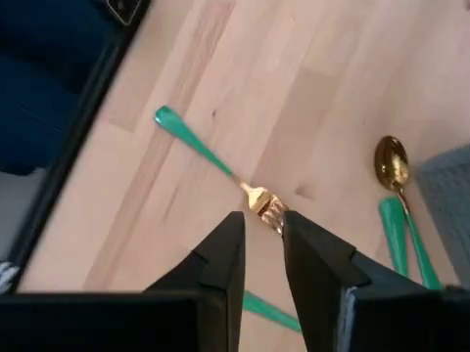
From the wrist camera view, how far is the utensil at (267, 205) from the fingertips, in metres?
0.219 m in a straight line.

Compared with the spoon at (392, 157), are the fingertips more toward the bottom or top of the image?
The fingertips are closer to the bottom edge than the spoon at (392, 157).

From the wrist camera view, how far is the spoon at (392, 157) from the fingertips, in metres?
0.254 m in a straight line.

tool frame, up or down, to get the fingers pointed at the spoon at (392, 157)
In the gripper frame, the vertical direction toward the spoon at (392, 157) is down.

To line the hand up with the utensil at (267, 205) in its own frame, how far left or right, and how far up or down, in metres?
You'd move 0.024 m to the right and 0.089 m down.

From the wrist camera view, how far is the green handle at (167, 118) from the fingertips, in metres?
0.263 m in a straight line.

